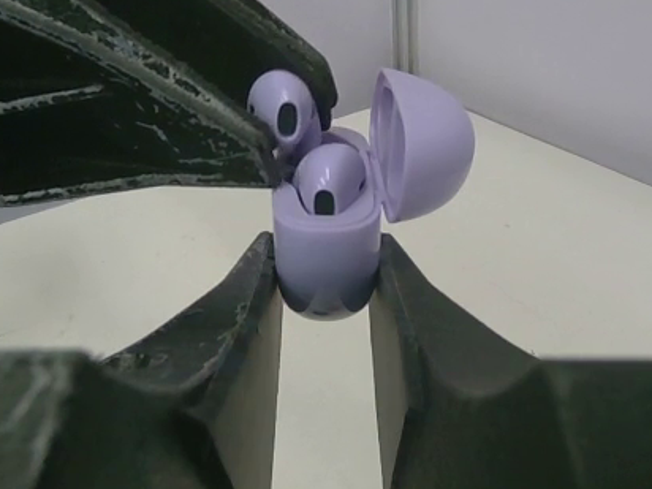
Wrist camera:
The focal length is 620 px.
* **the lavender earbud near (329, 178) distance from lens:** 11.1 centimetres.
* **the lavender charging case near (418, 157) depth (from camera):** 10.4 centimetres.
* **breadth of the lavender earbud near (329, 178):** 1.3 centimetres.
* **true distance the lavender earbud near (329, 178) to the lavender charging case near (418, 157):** 1.7 centimetres.
